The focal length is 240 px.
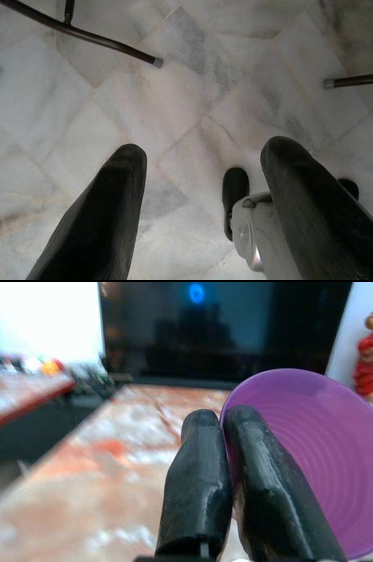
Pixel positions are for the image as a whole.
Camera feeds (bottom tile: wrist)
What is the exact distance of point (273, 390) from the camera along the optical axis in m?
0.116

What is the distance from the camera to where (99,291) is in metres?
1.046

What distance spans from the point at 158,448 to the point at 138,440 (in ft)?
0.172

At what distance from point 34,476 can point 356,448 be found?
38.0 centimetres

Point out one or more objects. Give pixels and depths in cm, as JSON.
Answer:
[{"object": "purple bowl", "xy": [309, 457], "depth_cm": 12.7}]

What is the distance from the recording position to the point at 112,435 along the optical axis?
0.451m

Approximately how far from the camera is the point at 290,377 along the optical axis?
0.110 metres

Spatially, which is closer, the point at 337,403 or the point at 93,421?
the point at 337,403

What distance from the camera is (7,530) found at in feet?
0.826

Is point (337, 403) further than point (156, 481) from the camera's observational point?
No

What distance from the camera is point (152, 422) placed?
20.26 inches

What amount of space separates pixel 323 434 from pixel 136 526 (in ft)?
0.724

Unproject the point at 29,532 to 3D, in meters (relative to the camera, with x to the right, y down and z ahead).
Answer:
(-0.169, 0.120, 0.251)

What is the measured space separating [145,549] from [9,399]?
56.6 cm

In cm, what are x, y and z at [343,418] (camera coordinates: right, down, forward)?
(7.6, -0.1, 11.2)

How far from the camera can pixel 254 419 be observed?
8.0 cm

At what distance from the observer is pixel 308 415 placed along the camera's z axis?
0.123 meters

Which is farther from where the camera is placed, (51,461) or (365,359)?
(365,359)
